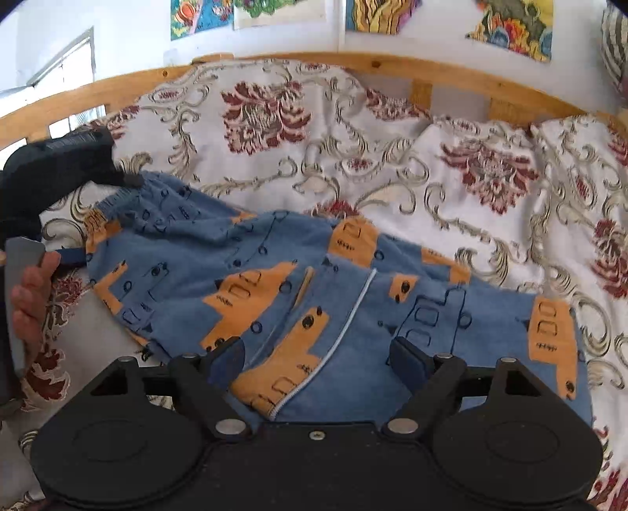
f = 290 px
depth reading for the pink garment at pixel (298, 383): no pink garment visible
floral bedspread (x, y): (451, 165)
